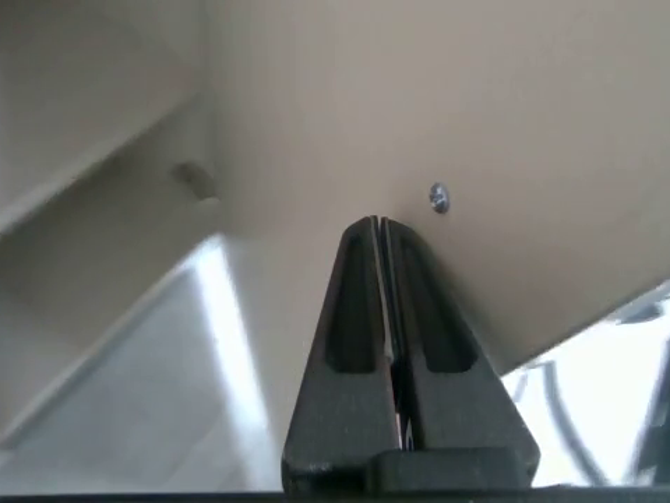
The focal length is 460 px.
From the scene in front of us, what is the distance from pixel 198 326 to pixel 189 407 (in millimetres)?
136

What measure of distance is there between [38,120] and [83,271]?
0.28 m

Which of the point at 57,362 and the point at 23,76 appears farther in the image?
the point at 57,362

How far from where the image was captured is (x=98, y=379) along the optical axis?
2.360 ft

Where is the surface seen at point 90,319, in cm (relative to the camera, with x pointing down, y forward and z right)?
(9.1, 61.8, -33.0)

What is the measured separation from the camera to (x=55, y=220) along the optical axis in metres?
0.67

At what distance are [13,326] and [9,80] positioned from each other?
321 mm

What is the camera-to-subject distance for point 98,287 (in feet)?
2.10

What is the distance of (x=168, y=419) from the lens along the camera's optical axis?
28.53 inches

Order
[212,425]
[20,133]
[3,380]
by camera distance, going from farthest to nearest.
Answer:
1. [212,425]
2. [3,380]
3. [20,133]

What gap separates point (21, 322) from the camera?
597 mm

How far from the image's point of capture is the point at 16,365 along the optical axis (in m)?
0.57

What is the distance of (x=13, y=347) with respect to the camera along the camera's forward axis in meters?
0.58

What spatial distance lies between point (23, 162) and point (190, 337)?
0.45 m

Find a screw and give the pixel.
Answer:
(440, 200)

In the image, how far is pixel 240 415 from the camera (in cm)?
75.4

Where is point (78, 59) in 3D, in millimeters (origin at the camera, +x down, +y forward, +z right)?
(-194, 464, -259)

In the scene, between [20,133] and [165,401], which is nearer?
[20,133]
